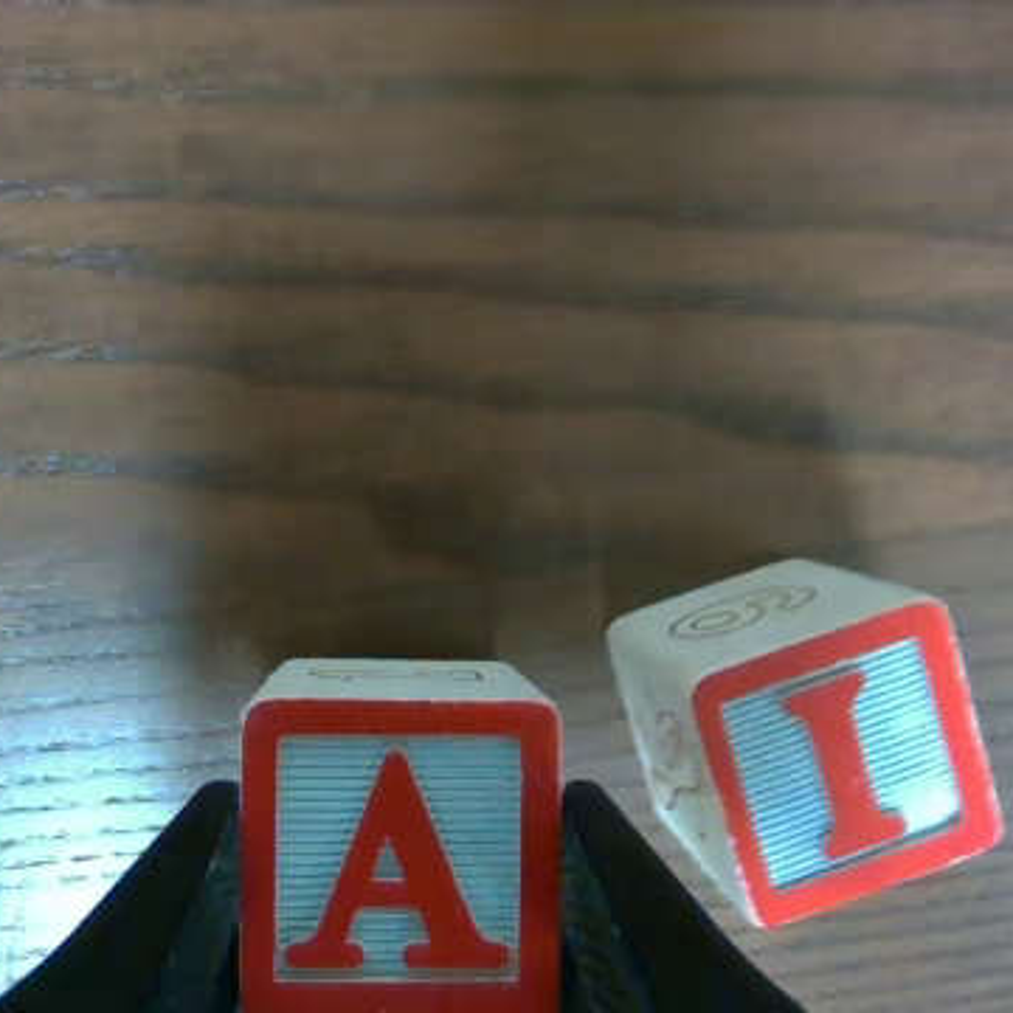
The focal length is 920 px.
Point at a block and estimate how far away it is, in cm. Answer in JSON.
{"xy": [400, 749], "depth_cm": 8.4}
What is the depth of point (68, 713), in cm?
12.2
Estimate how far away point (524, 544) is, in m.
0.124
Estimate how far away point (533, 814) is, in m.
0.084
